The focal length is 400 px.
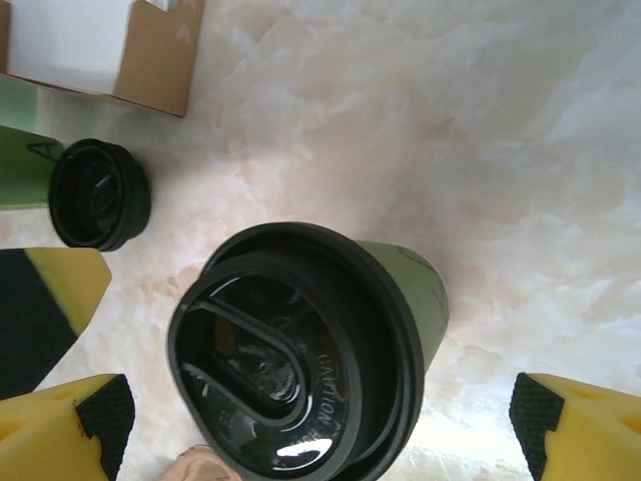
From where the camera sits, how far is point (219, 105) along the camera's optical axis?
0.282 metres

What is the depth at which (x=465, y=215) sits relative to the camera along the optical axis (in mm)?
201

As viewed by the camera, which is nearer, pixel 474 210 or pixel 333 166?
pixel 474 210

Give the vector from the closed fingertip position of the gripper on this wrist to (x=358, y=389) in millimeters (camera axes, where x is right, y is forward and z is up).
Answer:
(9, 5, -1)

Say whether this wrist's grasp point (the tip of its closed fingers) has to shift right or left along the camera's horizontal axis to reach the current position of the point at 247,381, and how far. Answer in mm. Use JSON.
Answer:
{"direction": "left", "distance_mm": 24}

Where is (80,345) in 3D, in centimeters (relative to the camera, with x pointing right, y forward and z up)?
(-24.2, 39.3, -10.1)

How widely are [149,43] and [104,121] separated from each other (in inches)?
5.17

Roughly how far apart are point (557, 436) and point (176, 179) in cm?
29.5

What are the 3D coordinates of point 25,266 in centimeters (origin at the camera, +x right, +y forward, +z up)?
(-9.8, 12.9, -0.7)

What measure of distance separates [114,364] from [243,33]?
307mm

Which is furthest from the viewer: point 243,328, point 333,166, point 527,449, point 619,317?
point 333,166

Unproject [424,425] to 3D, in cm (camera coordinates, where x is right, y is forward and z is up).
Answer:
(5.7, 21.8, -10.0)

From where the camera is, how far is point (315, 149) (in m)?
0.244

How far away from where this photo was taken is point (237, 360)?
12.7 cm

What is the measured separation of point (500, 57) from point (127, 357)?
14.31 inches

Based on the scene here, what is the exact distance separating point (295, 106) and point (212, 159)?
78 mm

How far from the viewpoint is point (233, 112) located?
0.905ft

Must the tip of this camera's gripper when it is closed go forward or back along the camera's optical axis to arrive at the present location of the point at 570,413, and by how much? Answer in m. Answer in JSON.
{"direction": "back", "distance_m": 0.020}

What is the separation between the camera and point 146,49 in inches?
10.03

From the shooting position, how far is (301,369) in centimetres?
10.7

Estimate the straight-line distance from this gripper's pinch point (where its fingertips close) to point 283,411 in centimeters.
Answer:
2.6

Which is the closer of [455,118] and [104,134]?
[455,118]

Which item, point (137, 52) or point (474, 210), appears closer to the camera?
point (474, 210)

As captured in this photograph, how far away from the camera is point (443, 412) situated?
212 mm

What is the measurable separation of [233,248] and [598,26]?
0.182 metres

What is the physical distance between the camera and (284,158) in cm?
25.6

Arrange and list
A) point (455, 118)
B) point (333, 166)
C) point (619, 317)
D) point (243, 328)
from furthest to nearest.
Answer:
point (333, 166)
point (455, 118)
point (619, 317)
point (243, 328)
